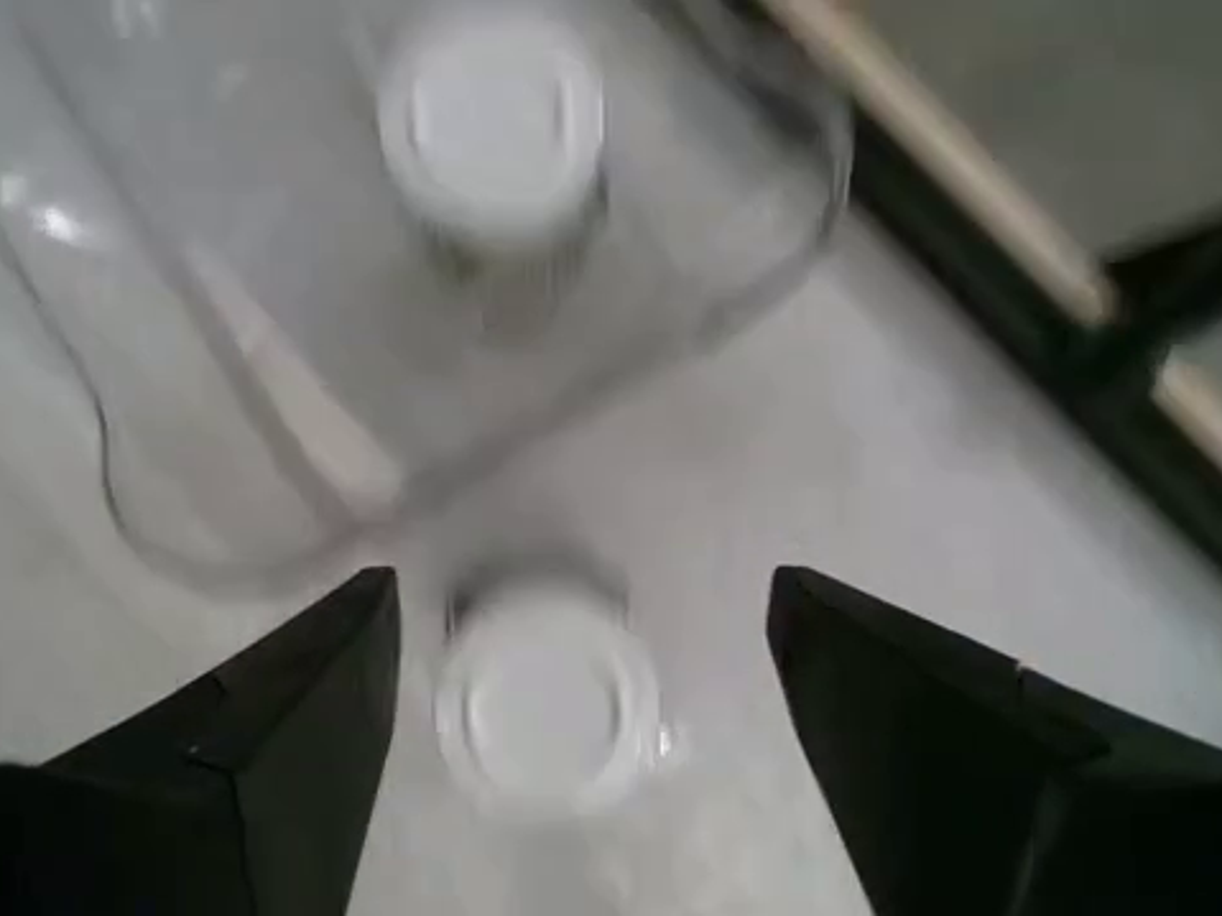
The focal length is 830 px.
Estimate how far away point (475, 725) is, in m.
0.174
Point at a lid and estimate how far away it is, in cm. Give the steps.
Pixel: (488, 90)
Opposite edges: (381, 136), (603, 126)
Span in the image = sqrt((603 - 381)^2 + (136 - 126)^2) = 222 px
True span ≈ 4.3 cm
Depth = focal length * true span / span in the image = 830 * 4.3 / 222 = 16.1 cm
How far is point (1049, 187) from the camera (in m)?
0.274
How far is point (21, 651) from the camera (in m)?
0.266
